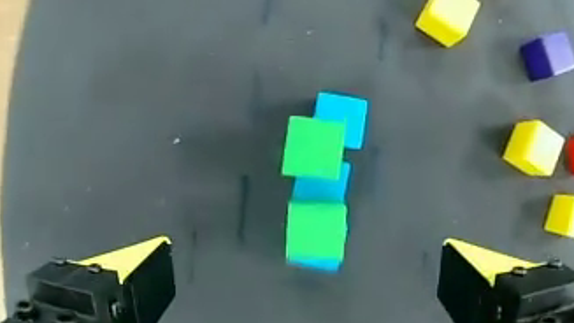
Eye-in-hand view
Input: Could you tell me whether the green cube @ (x=313, y=144) would fit into a gap 3 in wide?
Output: yes
